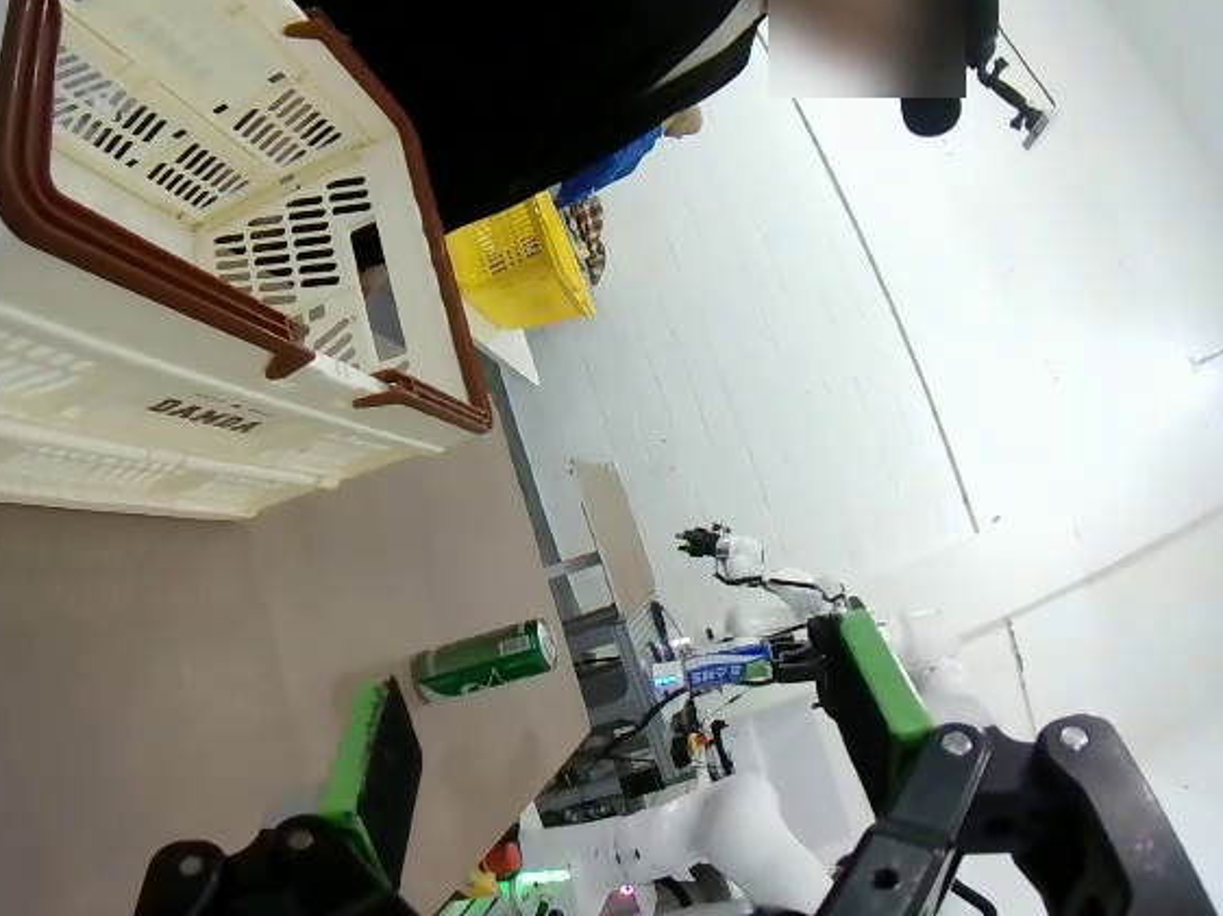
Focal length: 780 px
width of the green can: 2.1 inches
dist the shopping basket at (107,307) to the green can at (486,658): 21.7 inches
